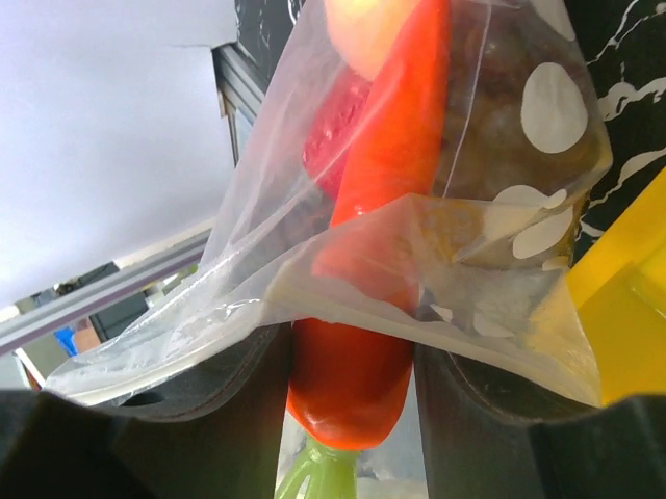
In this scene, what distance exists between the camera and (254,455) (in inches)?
3.67

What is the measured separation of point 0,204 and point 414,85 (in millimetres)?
543

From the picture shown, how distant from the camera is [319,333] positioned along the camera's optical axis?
0.129 metres

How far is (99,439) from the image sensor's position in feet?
0.146

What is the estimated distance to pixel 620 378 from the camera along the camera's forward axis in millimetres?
192

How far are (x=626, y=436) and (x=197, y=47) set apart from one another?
0.558 m

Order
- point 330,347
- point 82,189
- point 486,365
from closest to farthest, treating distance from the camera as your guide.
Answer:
1. point 486,365
2. point 330,347
3. point 82,189

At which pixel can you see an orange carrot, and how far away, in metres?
(376, 177), 0.138 metres

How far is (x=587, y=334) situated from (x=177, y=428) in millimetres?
198

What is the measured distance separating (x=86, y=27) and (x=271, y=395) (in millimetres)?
455

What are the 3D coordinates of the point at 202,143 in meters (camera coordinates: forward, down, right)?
(0.618, -0.142, -0.175)

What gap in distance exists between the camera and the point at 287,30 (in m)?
0.382

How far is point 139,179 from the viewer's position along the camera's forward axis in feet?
1.967

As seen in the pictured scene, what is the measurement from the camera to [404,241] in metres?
0.129

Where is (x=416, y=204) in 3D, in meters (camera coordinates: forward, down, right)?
(0.133, -0.013, 0.025)

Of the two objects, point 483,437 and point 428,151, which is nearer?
point 483,437

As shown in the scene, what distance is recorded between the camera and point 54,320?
646 millimetres

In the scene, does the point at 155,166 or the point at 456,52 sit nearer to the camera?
the point at 456,52
